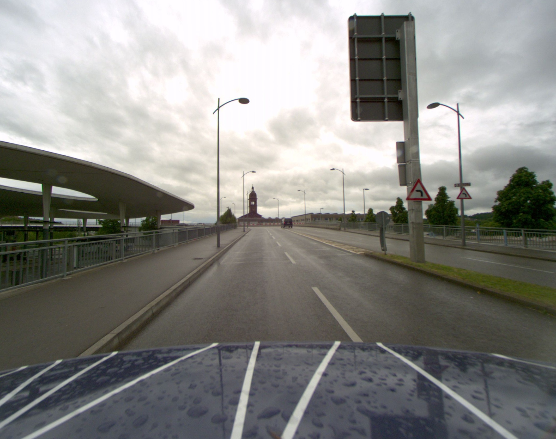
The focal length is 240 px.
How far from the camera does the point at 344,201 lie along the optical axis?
33.8 meters

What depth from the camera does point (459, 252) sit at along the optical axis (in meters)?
13.4

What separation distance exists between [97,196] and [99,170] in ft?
37.6

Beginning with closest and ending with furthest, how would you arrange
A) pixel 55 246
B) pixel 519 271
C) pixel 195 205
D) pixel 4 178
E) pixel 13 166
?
pixel 55 246, pixel 519 271, pixel 13 166, pixel 4 178, pixel 195 205

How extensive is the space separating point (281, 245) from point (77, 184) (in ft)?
49.3

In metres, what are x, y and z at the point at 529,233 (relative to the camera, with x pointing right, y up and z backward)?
(13.61, -0.80, -14.24)

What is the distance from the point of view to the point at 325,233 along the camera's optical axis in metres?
28.4

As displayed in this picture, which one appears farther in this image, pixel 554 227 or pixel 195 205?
pixel 195 205

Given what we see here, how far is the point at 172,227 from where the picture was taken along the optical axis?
238ft

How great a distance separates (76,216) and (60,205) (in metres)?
20.0

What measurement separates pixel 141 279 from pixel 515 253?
54.8ft

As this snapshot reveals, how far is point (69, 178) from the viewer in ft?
47.9

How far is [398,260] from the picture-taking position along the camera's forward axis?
9.34 metres

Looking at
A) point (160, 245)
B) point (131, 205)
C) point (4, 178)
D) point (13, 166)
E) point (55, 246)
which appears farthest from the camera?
point (131, 205)

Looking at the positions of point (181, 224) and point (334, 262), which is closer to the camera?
point (334, 262)

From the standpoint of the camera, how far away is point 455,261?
35.2ft

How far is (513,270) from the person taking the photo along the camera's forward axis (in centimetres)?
884

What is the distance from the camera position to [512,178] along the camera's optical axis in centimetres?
1518

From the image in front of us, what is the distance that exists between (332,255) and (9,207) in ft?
130

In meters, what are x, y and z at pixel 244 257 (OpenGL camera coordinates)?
(-1.62, -1.77, -10.90)

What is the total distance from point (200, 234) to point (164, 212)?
74.4ft

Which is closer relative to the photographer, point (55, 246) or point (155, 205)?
point (55, 246)

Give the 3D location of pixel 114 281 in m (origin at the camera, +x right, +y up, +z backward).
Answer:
(-4.23, -1.61, -5.75)
